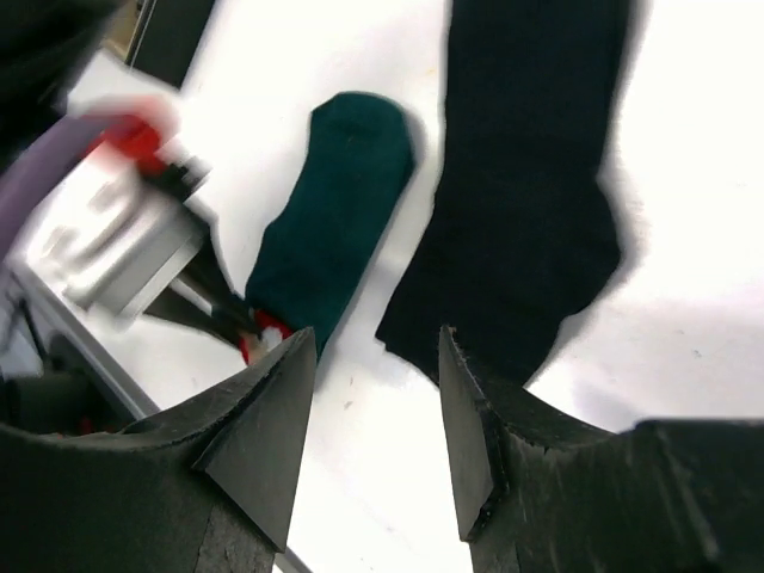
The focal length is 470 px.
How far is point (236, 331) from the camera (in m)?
0.289
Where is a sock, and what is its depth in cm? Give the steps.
Pixel: (319, 245)
Opposite edges: (275, 323), (383, 99)
Size in the image = sqrt((383 - 275)**2 + (323 - 99)**2) = 249 px
True size ~ 15.7 cm
Distance = focal length * true size / size in the image = 470 * 15.7 / 249 = 29.6 cm
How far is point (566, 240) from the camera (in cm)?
21.0
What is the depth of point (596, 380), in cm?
20.7
